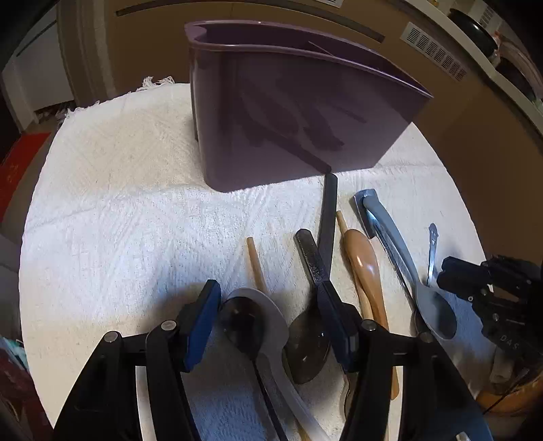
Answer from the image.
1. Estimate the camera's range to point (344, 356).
2.6 in
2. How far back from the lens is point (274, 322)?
4.3 in
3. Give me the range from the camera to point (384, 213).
6.3 in
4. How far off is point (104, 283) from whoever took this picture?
4.1 in
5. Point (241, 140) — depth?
4.3 in
